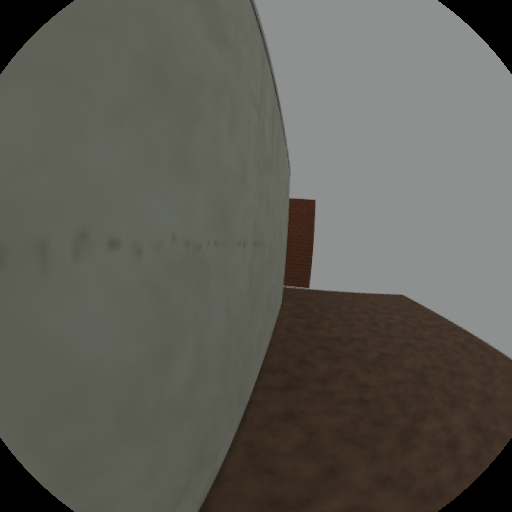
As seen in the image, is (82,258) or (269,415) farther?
(269,415)

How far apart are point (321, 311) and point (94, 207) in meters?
3.627

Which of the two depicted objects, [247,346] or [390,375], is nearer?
[247,346]

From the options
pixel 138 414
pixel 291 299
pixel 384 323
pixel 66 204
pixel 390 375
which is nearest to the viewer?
pixel 66 204

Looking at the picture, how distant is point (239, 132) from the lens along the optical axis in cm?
57.8

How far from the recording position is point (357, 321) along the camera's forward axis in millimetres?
2777

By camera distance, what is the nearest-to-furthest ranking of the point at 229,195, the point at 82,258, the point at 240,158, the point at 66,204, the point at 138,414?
the point at 66,204 < the point at 82,258 < the point at 138,414 < the point at 229,195 < the point at 240,158

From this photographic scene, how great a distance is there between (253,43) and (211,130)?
822 millimetres

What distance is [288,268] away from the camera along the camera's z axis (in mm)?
5252

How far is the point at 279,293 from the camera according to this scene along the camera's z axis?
2938 millimetres

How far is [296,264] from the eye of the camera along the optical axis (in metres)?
5.196

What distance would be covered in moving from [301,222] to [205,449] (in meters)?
5.161

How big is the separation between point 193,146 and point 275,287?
200.3 cm

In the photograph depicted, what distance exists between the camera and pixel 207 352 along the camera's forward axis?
48.3 centimetres

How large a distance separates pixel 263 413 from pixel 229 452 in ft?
1.389

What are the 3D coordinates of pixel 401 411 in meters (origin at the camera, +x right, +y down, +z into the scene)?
(1.156, 1.236, 0.807)

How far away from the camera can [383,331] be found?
2307 millimetres

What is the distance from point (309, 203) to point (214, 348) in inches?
199.67

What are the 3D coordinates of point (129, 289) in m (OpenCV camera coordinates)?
(-0.177, 0.047, 0.222)

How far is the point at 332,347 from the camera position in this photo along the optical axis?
6.602ft

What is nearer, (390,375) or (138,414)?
(138,414)

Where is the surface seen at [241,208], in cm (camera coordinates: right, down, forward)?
(-5.5, -17.9, 69.7)

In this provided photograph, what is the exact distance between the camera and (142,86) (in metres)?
0.161
